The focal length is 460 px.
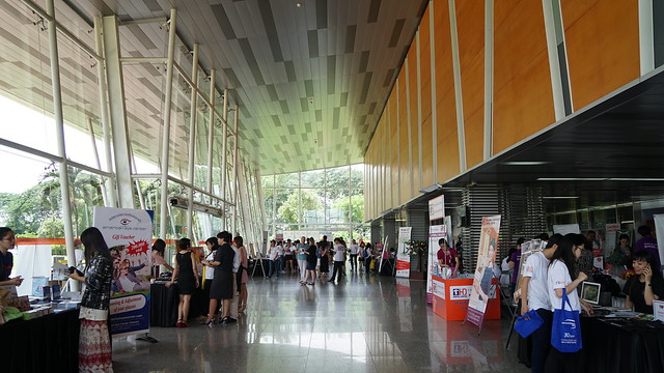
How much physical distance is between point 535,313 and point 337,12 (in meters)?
8.10

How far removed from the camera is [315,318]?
7.80 metres

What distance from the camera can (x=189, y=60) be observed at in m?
11.5

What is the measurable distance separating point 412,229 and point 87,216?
11.0m

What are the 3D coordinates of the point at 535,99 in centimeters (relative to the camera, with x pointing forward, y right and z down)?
(508, 224, -95)

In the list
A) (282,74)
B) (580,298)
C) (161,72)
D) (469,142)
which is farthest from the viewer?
(282,74)

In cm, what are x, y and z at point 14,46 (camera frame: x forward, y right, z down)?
(589, -406, -179)

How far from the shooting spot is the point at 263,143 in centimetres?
2247

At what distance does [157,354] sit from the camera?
18.0 ft

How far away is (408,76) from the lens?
1305 cm

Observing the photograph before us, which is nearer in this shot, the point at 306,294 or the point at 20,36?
the point at 20,36

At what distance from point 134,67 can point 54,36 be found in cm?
318

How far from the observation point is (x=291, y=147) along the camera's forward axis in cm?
2402

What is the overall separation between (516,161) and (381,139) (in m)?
13.4

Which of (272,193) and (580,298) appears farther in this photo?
(272,193)

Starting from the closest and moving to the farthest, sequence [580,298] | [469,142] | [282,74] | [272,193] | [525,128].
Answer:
1. [580,298]
2. [525,128]
3. [469,142]
4. [282,74]
5. [272,193]

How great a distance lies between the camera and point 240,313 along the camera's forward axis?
846cm

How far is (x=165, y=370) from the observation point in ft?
15.8

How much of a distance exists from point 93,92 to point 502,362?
24.7 feet

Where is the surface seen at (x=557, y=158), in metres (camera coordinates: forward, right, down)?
(6.55, 3.20, -0.40)

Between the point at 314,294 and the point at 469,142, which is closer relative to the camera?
the point at 469,142

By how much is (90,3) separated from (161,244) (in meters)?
4.24

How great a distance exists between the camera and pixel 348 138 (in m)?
24.0
